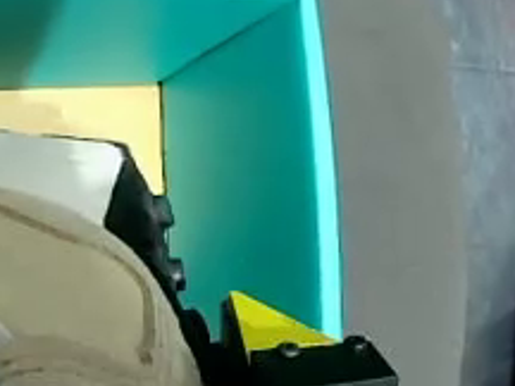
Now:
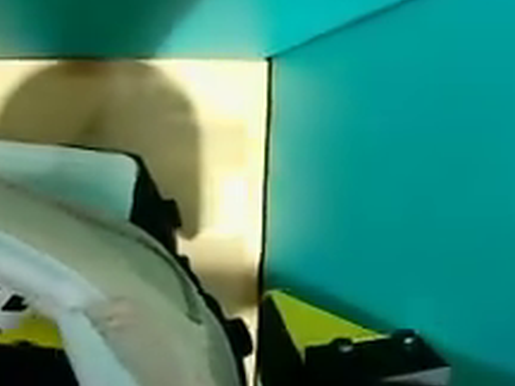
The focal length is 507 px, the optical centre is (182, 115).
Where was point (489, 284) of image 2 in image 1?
[273, 181]
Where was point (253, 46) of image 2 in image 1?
[144, 75]
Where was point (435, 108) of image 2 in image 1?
[241, 97]
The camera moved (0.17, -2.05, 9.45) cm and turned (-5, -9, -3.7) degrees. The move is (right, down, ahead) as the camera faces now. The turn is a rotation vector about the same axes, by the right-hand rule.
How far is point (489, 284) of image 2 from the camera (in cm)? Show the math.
Match in image 1: (273, 181)
Lens distortion: too large to triangulate
Estimated depth: about 7.8 cm
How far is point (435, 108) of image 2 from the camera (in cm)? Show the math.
Match in image 1: (241, 97)
Lens distortion: too large to triangulate
Estimated depth: about 9.8 cm
